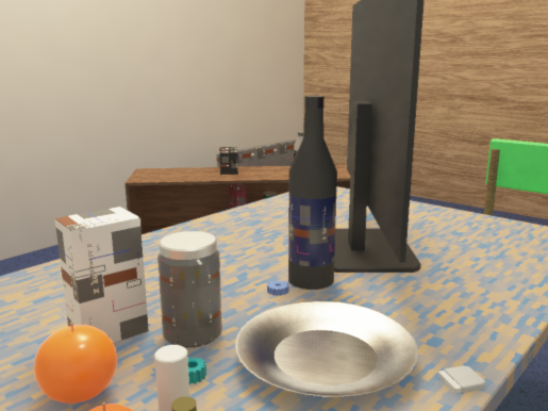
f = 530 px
1. Find the distance between the monitor seen at (383, 125) and the box seen at (103, 272). Give it in inches. Digits only.
18.1
2. Could you estimate how far the monitor seen at (383, 125) is from the camera? Give it in inches. Digits only.
32.0
3. From this vantage point, how far off is the box seen at (103, 272)? Give it in inches. Digits only.
26.0
4. Note to self: check how much farther the gear seen at (278, 288) is from the camera than point (346, 388). Give it in inches. Digits only.
9.8
5. How far off is point (378, 266) from whoever took this picture? Give it in inches. Digits only.
35.9
6. How far is point (331, 278) from where the picture was taken? Give it in inches. Digits only.
33.8
7. Find which of point (351, 185) and point (368, 378) lies farther from the camera.
point (351, 185)
8. How much further from the lens than point (315, 222) is point (435, 233)? Give it in inches. Digits only.
11.7
